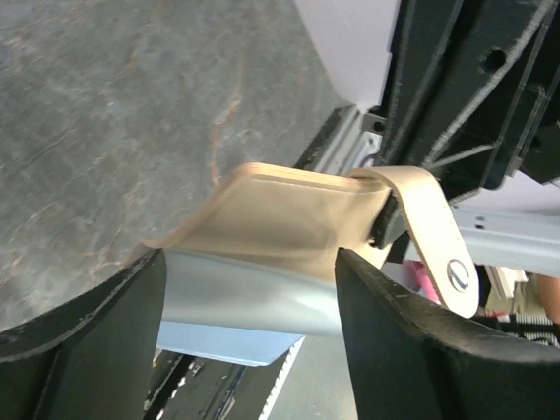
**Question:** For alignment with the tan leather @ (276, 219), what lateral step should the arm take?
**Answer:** Right 0.8 centimetres.

